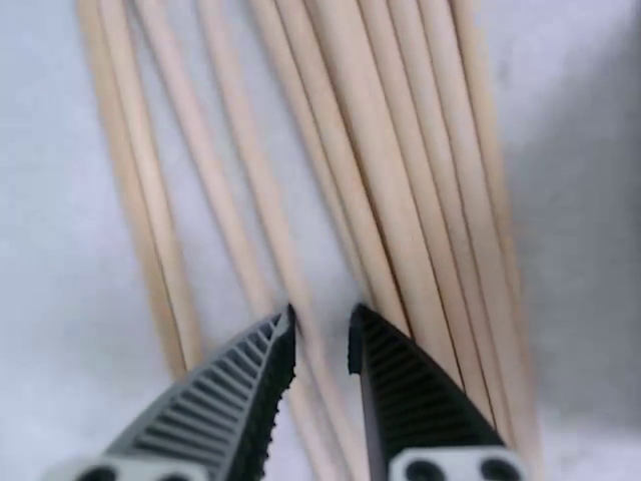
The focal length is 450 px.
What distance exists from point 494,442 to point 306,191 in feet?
0.228

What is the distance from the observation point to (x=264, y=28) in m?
0.104

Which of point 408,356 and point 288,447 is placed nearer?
point 408,356

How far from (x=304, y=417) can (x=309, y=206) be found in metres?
0.066

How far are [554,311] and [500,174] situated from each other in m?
0.042

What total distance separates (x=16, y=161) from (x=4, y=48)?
0.089 feet

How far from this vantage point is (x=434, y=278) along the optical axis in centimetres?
12.0

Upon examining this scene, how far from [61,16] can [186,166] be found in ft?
0.142

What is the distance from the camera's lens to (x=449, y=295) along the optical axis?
0.121 meters

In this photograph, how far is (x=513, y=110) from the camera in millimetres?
107

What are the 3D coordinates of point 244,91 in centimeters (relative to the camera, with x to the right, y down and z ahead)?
(-1.8, -3.6, 10.9)

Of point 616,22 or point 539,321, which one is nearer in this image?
point 616,22

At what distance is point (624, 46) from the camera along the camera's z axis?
0.334 ft

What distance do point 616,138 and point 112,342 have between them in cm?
14.4

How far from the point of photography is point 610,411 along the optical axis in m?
0.132

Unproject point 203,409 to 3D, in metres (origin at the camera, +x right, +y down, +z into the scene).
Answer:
(-0.024, 0.034, 0.091)

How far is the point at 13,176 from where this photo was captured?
0.385 feet

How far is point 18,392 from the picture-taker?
0.454ft

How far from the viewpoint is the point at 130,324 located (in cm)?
13.0

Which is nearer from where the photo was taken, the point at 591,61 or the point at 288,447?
the point at 591,61

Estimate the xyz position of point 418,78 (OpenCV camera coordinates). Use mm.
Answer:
(22, -38, 105)
